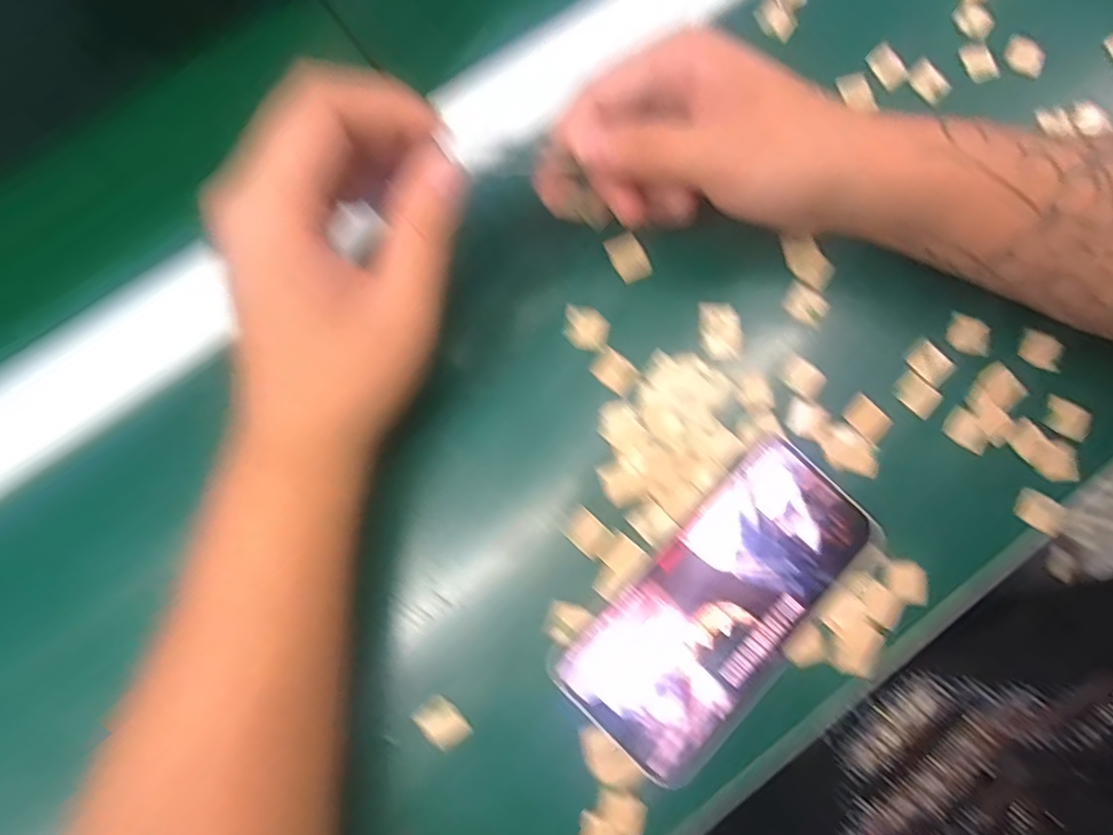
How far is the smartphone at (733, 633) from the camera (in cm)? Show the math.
Edge pixels: (837, 484), (608, 736)
Physical span across the line of sight ≈ 15.0 cm
Apparent span = √((837 - 608)² + (736 - 484)²) = 341 px
Focal length ≈ 640 px
Distance from the camera = focal length × physical span / apparent span = 640 × 15.0 / 341 = 28.2 cm
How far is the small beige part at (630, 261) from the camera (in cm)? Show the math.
Edge pixels: (617, 234), (639, 280)
Physical span across the line of sight ≈ 2.4 cm
Apparent span = √((639 - 617)² + (280 - 234)²) = 51 px
Distance from the camera = focal length × physical span / apparent span = 640 × 2.4 / 51 = 30.1 cm
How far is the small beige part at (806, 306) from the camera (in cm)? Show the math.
Edge pixels: (786, 294), (825, 316)
Physical span across the line of sight ≈ 2.2 cm
Apparent span = √((825 - 786)² + (316 - 294)²) = 45 px
Distance from the camera = focal length × physical span / apparent span = 640 × 2.2 / 45 = 31.3 cm
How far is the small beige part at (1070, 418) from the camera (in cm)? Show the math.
Edge pixels: (1046, 406), (1091, 426)
Physical span across the line of sight ≈ 2.3 cm
Apparent span = √((1091 - 1046)² + (426 - 406)²) = 49 px
Distance from the camera = focal length × physical span / apparent span = 640 × 2.3 / 49 = 30.0 cm
